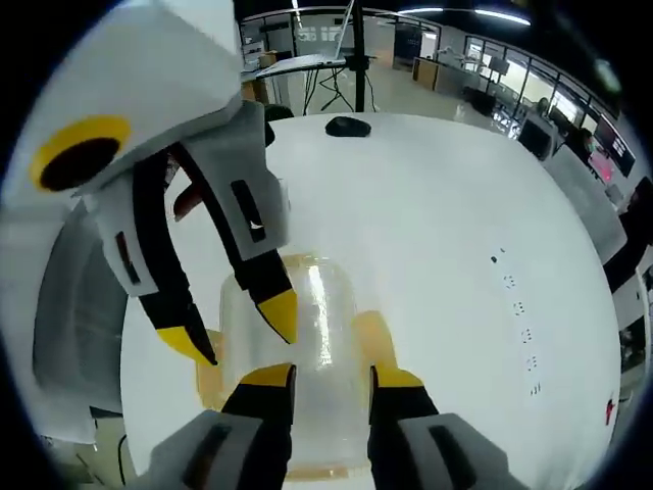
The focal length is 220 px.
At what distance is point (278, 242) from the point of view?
0.303ft

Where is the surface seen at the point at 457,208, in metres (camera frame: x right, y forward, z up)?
(0.215, 0.302, 0.086)

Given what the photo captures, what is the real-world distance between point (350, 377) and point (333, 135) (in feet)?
1.494

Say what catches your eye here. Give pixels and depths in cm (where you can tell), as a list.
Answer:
- container (311,336): 21.7 cm
- yellow latch (371,336)
- stand (357,61)

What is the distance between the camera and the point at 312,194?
1.058 feet

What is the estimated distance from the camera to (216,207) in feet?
0.257

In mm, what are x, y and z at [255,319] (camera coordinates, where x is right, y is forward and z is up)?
(-82, 228, -66)

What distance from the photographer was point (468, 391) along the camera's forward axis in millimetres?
171

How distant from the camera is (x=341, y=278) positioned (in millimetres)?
250

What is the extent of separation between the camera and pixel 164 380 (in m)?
0.185

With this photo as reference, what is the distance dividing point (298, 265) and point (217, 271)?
0.112 meters

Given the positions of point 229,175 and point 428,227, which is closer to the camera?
point 229,175

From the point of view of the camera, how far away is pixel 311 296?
24.0cm

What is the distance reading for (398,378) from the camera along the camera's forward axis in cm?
8.7

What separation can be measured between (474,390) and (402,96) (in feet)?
12.156

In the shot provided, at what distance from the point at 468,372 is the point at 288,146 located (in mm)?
497

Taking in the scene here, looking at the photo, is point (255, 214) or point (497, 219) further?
point (497, 219)

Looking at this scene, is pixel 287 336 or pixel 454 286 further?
pixel 454 286
